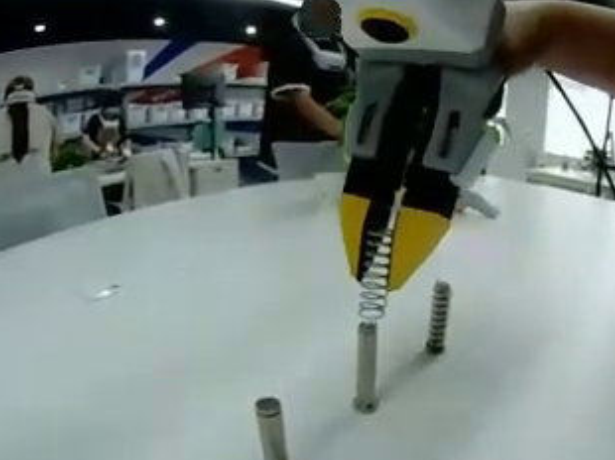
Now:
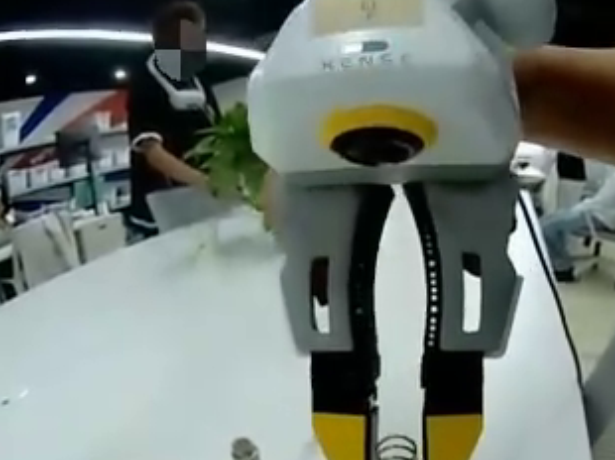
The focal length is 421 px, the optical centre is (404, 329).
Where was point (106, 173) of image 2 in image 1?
[227, 121]
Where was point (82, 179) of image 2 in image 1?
[203, 123]
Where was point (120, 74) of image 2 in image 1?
[250, 30]
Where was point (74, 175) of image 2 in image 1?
[195, 118]
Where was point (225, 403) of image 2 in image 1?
[339, 318]
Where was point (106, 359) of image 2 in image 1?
[223, 269]
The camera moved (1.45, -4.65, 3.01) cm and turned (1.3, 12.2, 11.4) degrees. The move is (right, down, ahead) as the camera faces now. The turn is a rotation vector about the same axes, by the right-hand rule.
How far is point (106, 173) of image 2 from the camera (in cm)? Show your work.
Same point in image 1: (227, 121)
Lens distortion: too large to triangulate
Depth ≈ 318.5 cm
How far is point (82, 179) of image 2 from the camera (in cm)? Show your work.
Same point in image 1: (203, 123)
Lens distortion: too large to triangulate
Depth ≈ 285.5 cm
